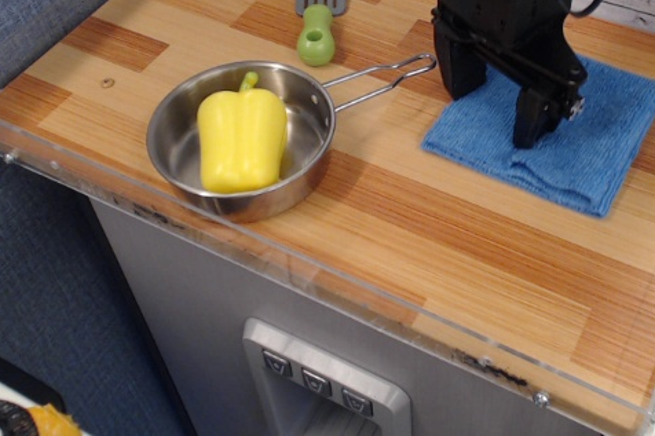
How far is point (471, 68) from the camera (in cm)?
47.5
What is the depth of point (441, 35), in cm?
44.8
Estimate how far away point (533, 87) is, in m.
0.414
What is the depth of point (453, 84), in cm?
47.3
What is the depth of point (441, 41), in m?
0.452
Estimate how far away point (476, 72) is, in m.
0.482
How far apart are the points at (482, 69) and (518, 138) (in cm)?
5.8
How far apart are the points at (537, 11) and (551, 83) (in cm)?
3.6
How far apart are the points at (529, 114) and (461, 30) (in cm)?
6.1
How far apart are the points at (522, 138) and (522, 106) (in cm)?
2.5
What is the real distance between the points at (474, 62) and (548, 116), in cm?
6.8
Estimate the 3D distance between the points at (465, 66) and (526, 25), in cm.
7.1
